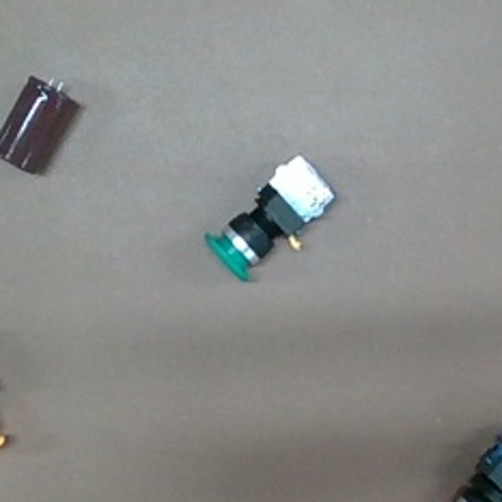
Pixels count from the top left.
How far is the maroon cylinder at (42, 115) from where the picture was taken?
That's 19.2 in.
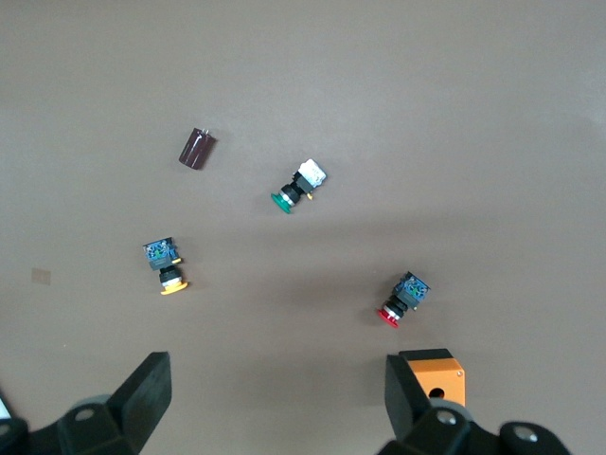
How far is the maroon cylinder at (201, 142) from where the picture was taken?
That's 19.6 in.
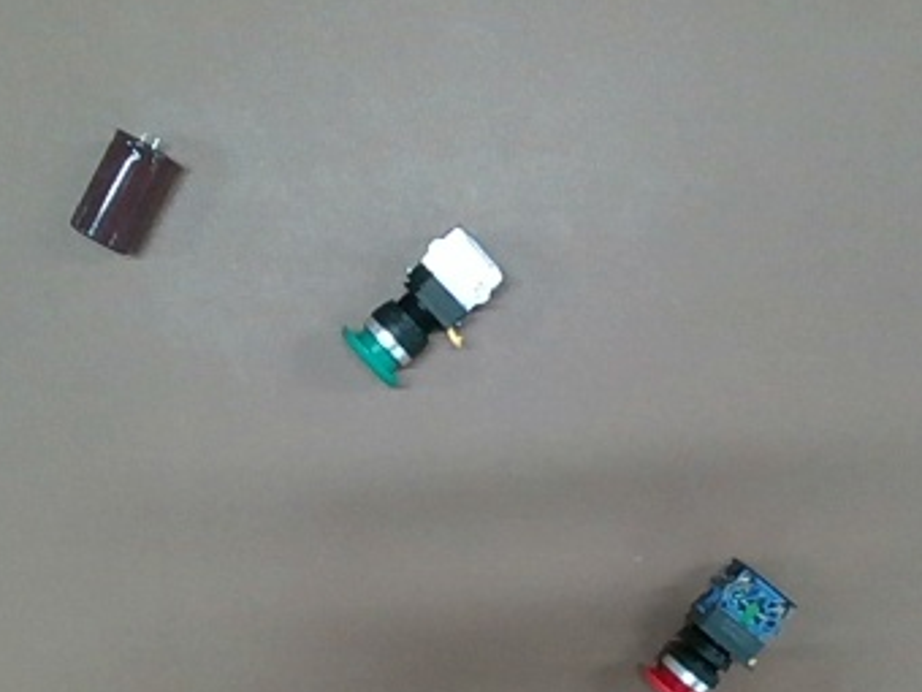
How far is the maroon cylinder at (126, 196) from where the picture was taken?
That's 19.2 in.
